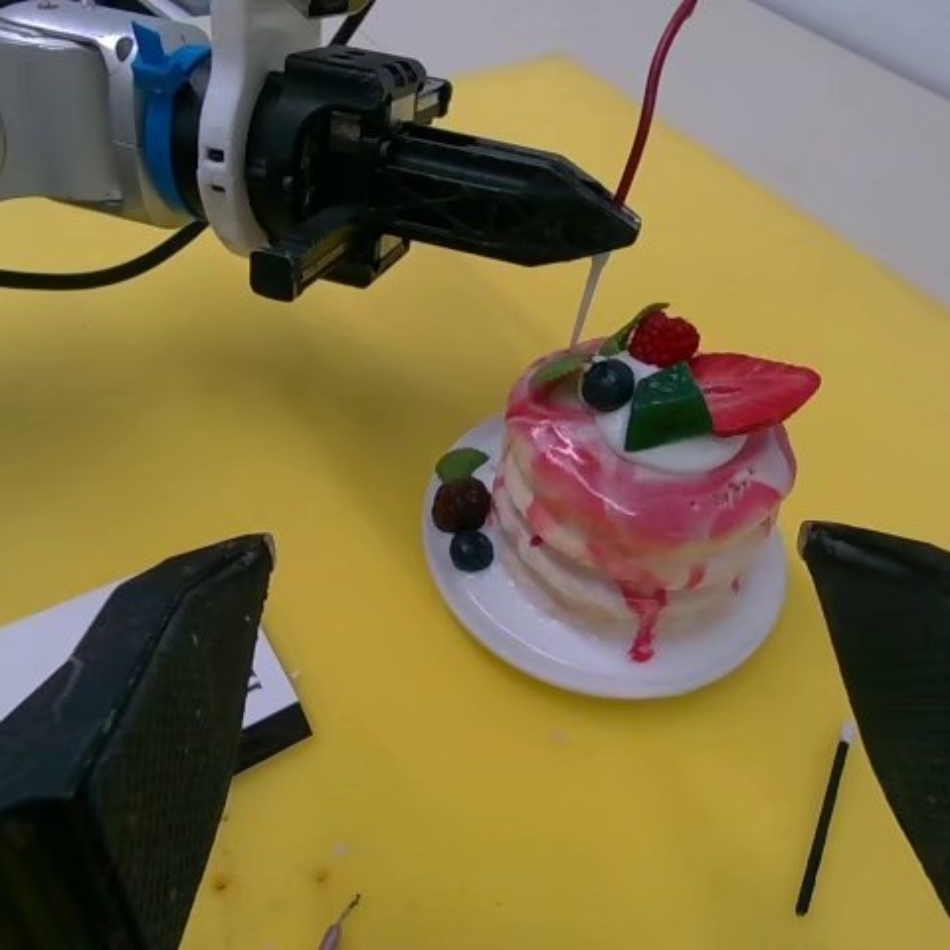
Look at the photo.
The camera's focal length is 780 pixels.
Judging by the image, how wide do you think the cake is?
8.2 cm

depth from camera for the cake
20.4 cm

